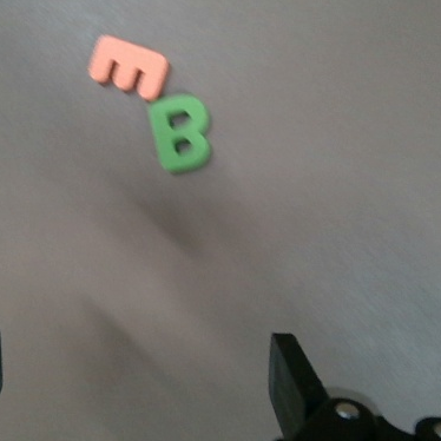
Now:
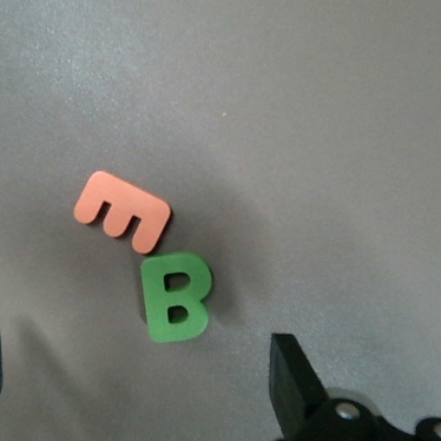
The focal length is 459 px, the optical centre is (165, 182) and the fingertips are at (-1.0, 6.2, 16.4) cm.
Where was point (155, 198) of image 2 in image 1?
[154, 53]
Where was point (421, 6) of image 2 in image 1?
out of view
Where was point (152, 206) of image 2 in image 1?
[153, 61]
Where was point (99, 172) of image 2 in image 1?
[105, 36]
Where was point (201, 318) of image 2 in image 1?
[203, 149]
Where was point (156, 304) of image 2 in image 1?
[164, 140]
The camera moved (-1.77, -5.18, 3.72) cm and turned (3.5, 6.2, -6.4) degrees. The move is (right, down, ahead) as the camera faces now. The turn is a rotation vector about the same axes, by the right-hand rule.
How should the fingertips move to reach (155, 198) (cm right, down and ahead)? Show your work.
In image 1: (154, 53)
Lens distortion: small
Corrected for the turn = (154, 53) rotated by (-3.5, -6.2, 6.4) degrees = (117, 79)
Parallax in y = 79 − 198 = -119 px
Pixels from centre = 79 − 182 = -103 px
Depth = (focal length × move down − pixels from centre × move ahead) / parallax = (459 × (-5.18) − (-103) × 3.72) / (-119) = (-2377.62 − (-383.16)) / (-119) = -1994.46 / (-119) = 16.8 cm
Right of the camera = (x − centre x) × depth / focal length = (155 − 165) × 16.8 / 459 = -0.4 cm
Down from the camera = (y − centre y) × depth / focal length = (198 − 182) × 16.8 / 459 = 0.6 cm
Offset = (right, down, depth) − fingertips = (-0.4, 0.6, 16.8) − (-1.0, 6.2, 16.4) = (0.6, -5.6, 0.4) cm
Between the fingers? no
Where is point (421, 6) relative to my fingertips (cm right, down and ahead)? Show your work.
In image 1: out of view, so can't triangulate
Depth by eye ≈ 17.0 cm
Right of the camera = (x − centre x) × depth / focal length = (421 − 165) × 17.0 / 459 = 9.5 cm
Down from the camera = (y − centre y) × depth / focal length = (6 − 182) × 17.0 / 459 = -6.5 cm
Offset = (right, down, depth) − fingertips = (9.5, -6.5, 17.0) − (-1.0, 6.2, 16.4) = (10.5, -12.7, 0.6) cm
Between the fingers? no
